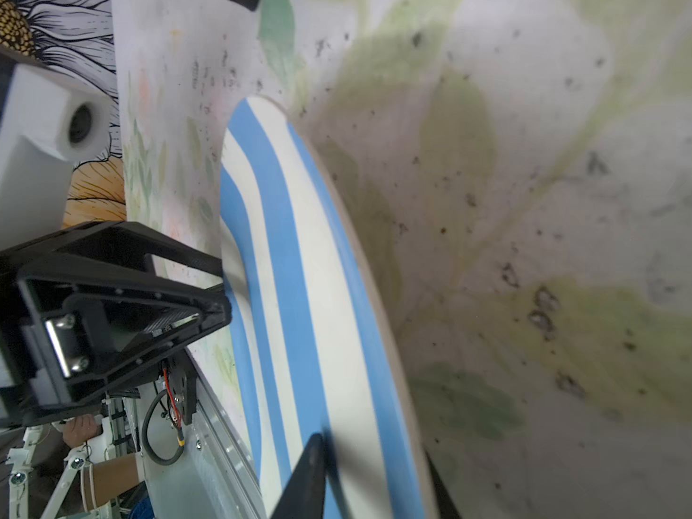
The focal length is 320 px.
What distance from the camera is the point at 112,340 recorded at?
0.155 metres

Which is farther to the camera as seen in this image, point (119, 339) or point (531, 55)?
point (119, 339)

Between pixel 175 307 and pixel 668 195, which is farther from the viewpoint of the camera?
pixel 175 307

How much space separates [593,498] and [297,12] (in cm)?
18.4

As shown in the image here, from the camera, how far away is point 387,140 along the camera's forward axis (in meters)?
0.108

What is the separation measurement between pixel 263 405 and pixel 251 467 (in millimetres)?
120

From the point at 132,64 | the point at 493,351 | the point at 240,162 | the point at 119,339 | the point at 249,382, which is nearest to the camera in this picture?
the point at 493,351

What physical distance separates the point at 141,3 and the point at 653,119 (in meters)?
0.428

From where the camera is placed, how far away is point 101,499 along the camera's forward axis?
2.277 feet

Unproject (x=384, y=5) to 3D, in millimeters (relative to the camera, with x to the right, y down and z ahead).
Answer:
(13, -76, 103)

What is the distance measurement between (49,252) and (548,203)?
20.3 cm

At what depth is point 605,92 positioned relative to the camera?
0.063 meters

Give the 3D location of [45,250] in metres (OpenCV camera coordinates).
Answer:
(-0.141, -0.004, 0.159)

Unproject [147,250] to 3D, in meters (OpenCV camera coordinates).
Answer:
(-0.120, -0.005, 0.201)

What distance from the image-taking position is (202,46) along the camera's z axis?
22.3 centimetres

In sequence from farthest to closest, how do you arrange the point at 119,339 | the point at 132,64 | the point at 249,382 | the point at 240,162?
the point at 132,64 > the point at 249,382 > the point at 119,339 > the point at 240,162

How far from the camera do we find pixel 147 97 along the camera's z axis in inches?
13.78

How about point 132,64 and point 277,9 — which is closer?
point 277,9

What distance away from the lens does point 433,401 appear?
0.104 metres

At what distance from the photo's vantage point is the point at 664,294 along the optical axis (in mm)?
58

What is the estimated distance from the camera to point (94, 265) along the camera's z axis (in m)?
0.152

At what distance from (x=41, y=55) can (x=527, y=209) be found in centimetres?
65.6
